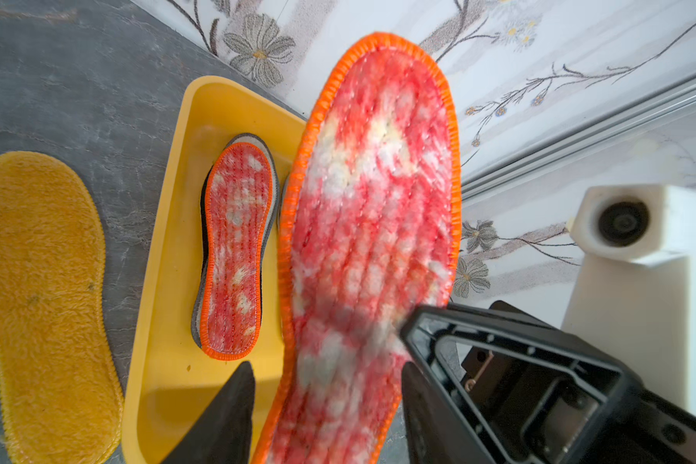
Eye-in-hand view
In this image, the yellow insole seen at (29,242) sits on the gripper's left.
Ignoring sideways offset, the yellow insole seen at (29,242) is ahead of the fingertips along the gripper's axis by 11.0 cm.
